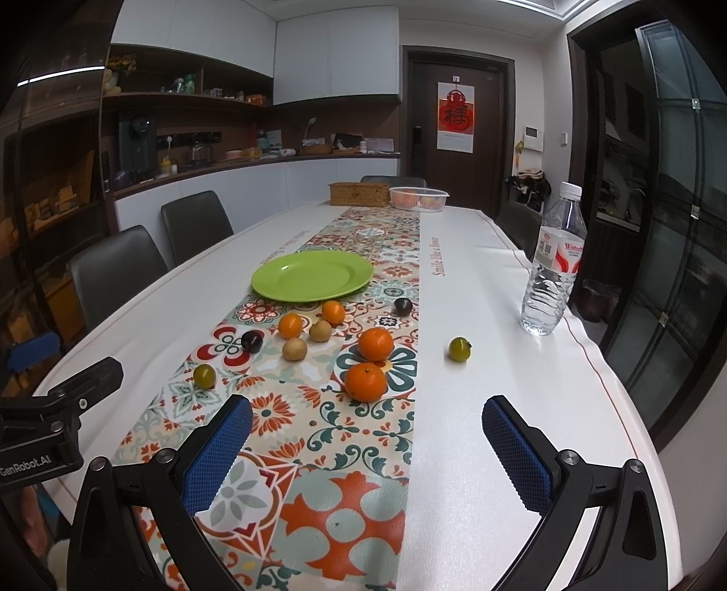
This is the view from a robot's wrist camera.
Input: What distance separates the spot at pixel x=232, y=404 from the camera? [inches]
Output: 3.8
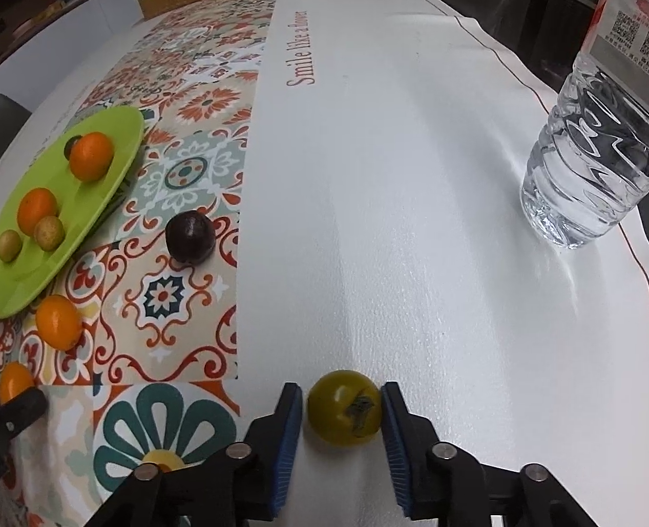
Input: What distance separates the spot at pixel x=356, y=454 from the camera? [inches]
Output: 4.4
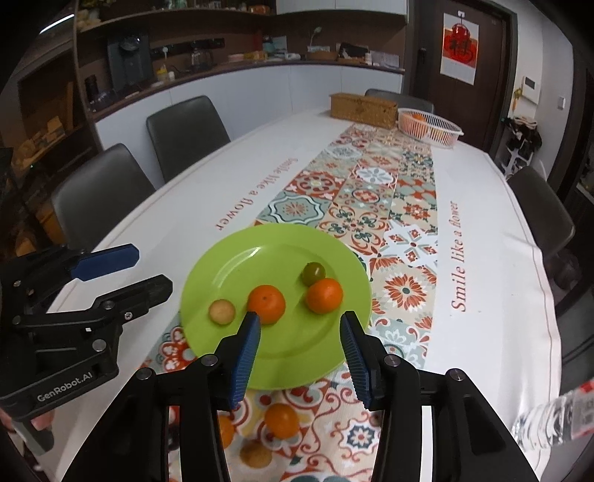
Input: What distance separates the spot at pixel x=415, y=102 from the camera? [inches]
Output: 32.5
